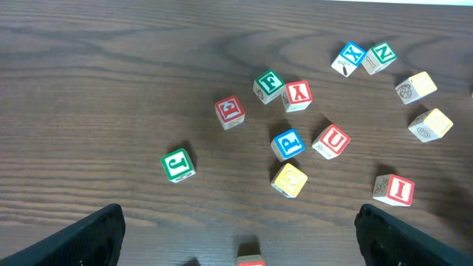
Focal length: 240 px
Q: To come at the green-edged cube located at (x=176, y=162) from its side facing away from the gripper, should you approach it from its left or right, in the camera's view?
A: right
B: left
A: B: left
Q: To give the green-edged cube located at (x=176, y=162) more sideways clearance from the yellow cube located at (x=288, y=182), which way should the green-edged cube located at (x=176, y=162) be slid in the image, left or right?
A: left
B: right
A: A: left
